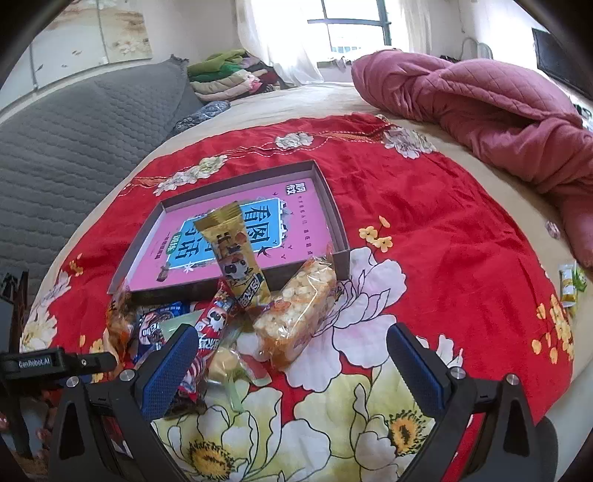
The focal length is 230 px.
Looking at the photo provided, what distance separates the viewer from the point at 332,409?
134 millimetres

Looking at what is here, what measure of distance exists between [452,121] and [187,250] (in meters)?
0.737

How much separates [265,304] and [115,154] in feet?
3.328

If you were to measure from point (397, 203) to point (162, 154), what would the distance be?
876 millimetres

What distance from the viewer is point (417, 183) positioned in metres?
0.313

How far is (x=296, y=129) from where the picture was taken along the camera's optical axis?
21.79 inches

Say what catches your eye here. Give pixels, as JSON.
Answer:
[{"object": "pink sheet", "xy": [494, 117]}]

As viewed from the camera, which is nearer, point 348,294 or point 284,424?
point 284,424

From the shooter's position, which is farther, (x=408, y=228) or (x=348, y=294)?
(x=408, y=228)

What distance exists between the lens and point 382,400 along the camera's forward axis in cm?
13.1

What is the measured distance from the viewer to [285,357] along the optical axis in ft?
0.520

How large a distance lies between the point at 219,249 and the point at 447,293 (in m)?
0.205

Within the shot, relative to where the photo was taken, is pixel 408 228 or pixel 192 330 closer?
pixel 192 330

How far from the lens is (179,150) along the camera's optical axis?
654 mm

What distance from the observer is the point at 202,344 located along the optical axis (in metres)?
0.151

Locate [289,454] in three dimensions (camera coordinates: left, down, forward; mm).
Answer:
(3, 137, 117)

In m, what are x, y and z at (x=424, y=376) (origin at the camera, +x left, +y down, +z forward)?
(-0.050, 0.044, 0.068)

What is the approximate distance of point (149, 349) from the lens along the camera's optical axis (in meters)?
0.174
